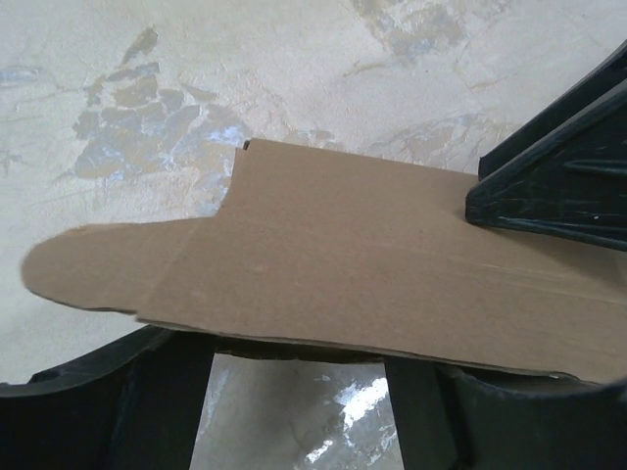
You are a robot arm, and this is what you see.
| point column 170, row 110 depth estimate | 24.0 centimetres |
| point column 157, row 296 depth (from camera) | 9.4 centimetres |
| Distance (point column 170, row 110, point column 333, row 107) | 10.6 centimetres |
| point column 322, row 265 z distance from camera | 11.2 centimetres |
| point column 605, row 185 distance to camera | 11.8 centimetres |
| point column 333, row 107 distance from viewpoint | 25.9 centimetres |
